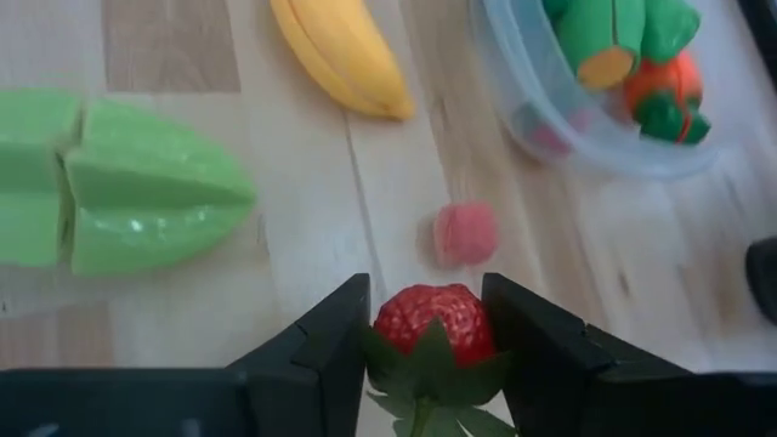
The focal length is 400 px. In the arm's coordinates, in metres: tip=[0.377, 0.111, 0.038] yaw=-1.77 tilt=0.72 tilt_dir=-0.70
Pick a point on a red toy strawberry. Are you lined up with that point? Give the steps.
Red toy strawberry: at (432, 318)
Where the gripper would land, going straight down: (428, 288)
Gap right in the image ≈ -0.009 m
Gap up in the image ≈ -0.009 m
Image right, in the arm's axes = (cos(yaw), sin(yaw)) = (cos(-1.77), sin(-1.77)) = (-0.198, -0.980)
Image up, in the arm's axes = (-sin(yaw), cos(yaw)) = (0.980, -0.198)
Move = gap right × image right + gap up × image up = -0.009 × (-0.198, -0.980) + (-0.009) × (0.980, -0.198) = (-0.007, 0.011) m
New position = tip + move = (0.377, 0.111) + (-0.007, 0.011) = (0.370, 0.122) m
Length of the move = √((-0.007)² + 0.011²) = 0.013 m
Lined up (within 0.02 m)? 0.013 < 0.02, so yes
